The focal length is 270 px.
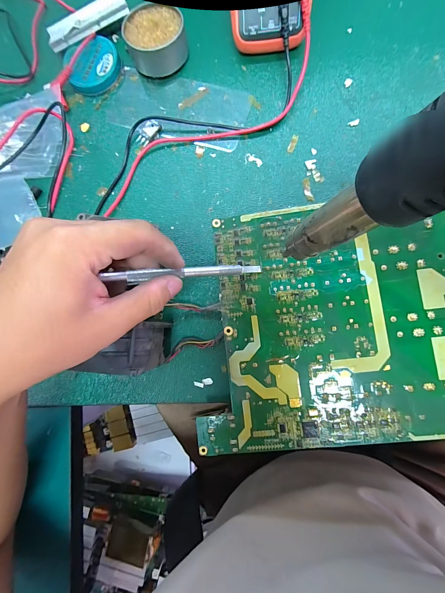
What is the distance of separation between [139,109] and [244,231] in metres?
0.198

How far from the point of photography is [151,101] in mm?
298

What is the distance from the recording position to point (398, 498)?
290mm

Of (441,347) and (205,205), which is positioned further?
(205,205)

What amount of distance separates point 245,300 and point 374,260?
0.110 meters

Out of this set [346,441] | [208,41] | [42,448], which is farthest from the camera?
[208,41]

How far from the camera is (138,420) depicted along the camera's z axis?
0.797 m

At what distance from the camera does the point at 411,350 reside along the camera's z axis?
208 mm

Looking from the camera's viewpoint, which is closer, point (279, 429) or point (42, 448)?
point (279, 429)

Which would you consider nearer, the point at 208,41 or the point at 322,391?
the point at 322,391

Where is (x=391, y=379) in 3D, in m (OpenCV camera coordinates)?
(0.132, 0.065, 0.209)

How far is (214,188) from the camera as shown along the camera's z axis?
279 millimetres

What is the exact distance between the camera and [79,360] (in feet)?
0.503

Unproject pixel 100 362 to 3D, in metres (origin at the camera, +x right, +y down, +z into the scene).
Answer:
(-0.084, 0.046, 0.183)

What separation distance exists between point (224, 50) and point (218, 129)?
3.76 inches

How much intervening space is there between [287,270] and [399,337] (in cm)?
10.1

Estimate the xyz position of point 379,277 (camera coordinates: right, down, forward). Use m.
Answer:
(0.127, -0.015, 0.216)

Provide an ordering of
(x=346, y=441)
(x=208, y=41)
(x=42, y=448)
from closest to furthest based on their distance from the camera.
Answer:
(x=346, y=441), (x=42, y=448), (x=208, y=41)

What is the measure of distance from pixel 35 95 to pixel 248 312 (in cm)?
35.3

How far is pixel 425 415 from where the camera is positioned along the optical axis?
0.666ft

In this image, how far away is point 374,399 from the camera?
8.19 inches

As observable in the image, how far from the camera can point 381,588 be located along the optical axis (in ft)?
0.639

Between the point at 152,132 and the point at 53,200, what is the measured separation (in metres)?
0.132
